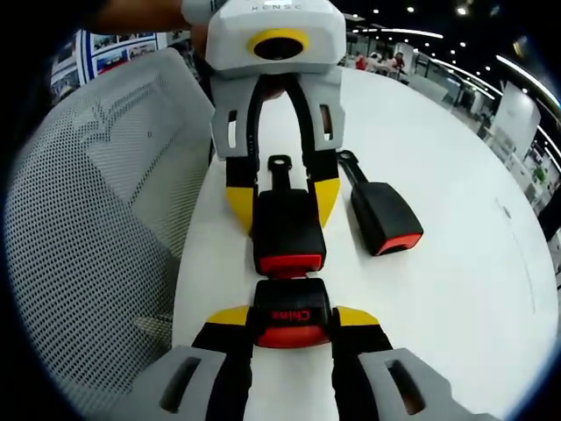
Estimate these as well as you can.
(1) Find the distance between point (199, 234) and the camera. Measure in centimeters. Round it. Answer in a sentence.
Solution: The z-distance from the camera to point (199, 234) is 16 centimeters.
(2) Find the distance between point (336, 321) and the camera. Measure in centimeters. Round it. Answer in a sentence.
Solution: The z-distance from the camera to point (336, 321) is 9 centimeters.
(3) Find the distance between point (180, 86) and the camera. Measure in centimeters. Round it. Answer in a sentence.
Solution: The z-distance from the camera to point (180, 86) is 20 centimeters.
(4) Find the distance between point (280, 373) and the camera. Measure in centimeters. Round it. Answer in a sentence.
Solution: The z-distance from the camera to point (280, 373) is 10 centimeters.
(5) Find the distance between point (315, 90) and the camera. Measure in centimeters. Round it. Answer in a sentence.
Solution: The z-distance from the camera to point (315, 90) is 11 centimeters.
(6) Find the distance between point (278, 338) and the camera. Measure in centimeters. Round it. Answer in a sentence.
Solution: The z-distance from the camera to point (278, 338) is 9 centimeters.
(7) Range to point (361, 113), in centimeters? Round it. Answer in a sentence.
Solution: From the lens, point (361, 113) is about 37 centimeters away.
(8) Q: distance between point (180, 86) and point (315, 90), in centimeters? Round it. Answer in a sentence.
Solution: From point (180, 86) to point (315, 90) it is 23 centimeters.
